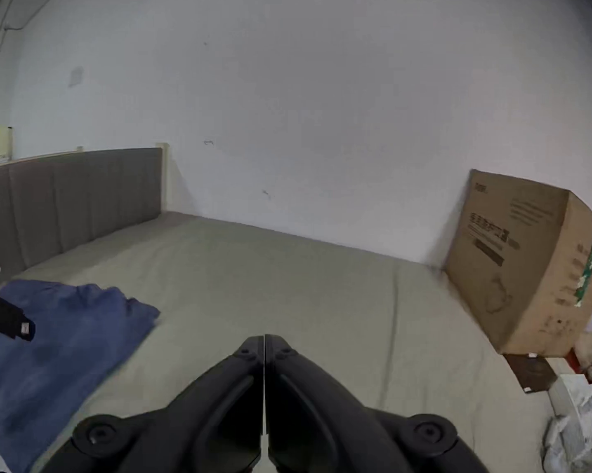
From where this photo was taken, how far away is the spot at pixel (x=347, y=136)? Measure in centimetres. Round it.
Answer: 94 cm
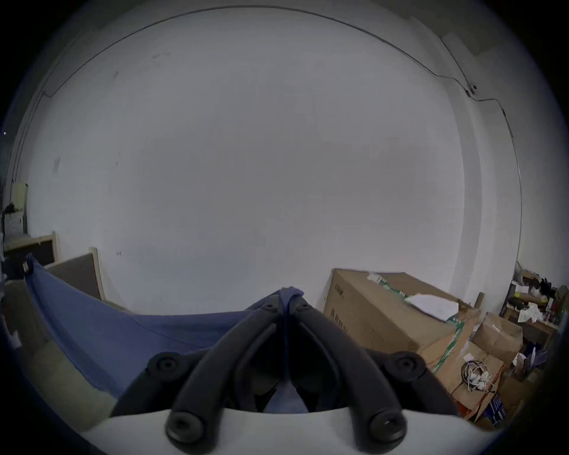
From where this photo was taken, how far away is the spot at pixel (x=257, y=202)? Measure in centimetres. Round it.
Answer: 77 cm
